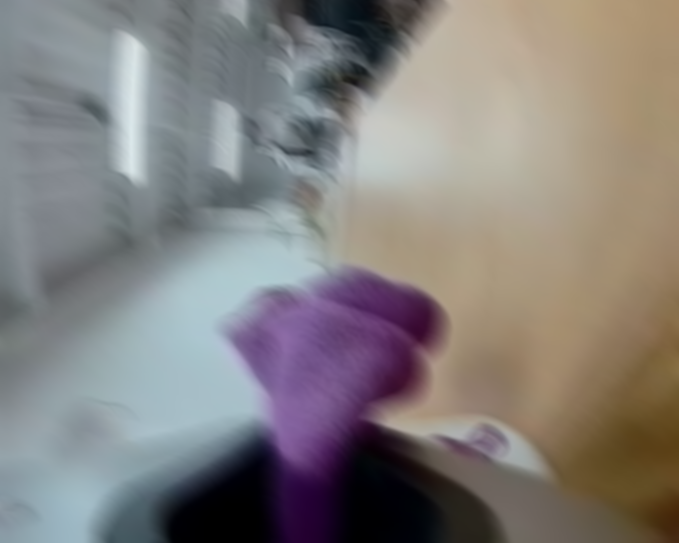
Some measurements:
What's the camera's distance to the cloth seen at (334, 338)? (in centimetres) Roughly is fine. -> Approx. 9 centimetres
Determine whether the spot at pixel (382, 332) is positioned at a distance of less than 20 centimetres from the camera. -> Yes
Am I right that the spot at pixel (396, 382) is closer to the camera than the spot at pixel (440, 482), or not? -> No
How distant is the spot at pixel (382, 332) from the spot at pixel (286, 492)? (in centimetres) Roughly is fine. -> Approx. 6 centimetres
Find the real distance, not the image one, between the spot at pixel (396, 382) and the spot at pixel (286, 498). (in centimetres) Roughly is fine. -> Approx. 5 centimetres
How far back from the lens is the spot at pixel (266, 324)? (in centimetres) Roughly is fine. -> Approx. 10 centimetres
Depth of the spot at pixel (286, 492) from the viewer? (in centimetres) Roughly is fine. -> Approx. 8 centimetres
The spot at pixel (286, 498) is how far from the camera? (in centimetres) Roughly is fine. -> Approx. 8 centimetres
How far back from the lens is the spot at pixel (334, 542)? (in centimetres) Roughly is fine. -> Approx. 8 centimetres
